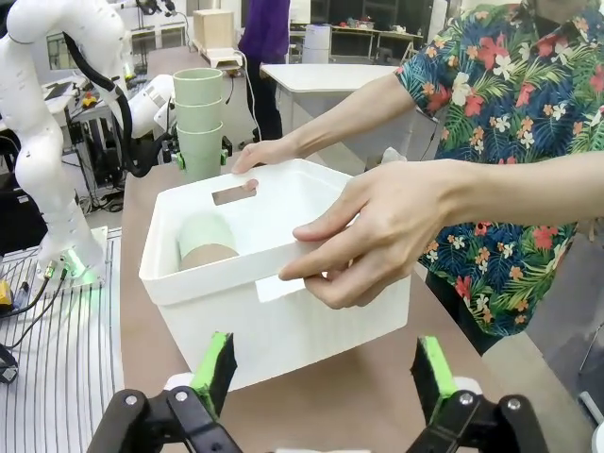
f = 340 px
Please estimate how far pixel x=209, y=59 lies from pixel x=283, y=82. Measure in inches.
24 inches
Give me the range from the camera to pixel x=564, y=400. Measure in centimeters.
126 centimeters
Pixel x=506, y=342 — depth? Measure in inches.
62 inches
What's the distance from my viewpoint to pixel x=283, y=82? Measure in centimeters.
174 centimeters
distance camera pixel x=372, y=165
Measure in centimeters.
244 centimeters
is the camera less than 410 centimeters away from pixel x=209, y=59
yep
